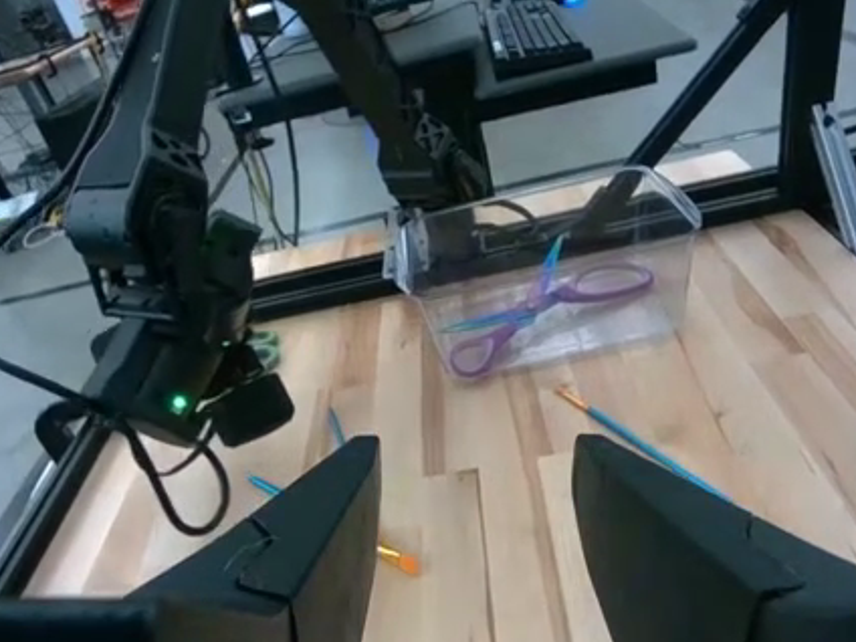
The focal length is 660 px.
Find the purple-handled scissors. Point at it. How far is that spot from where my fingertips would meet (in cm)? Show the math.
Where the fingertips would meet: at (479, 459), depth ≈ 11.0 cm
Purple-handled scissors: at (612, 281), depth ≈ 53.5 cm
Forward = object depth - fingertip depth = 53.5 - 11.0 = 42.5 cm
Right of the fingertips ≈ 14.8 cm
Down from the fingertips ≈ -7.1 cm
Straight-line distance = √(forward² + right² + down²) = √(42.5² + 14.8² + (-7.1)²) = 45.6 cm
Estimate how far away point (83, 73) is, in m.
4.993
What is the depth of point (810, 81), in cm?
61.1
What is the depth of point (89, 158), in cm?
39.1
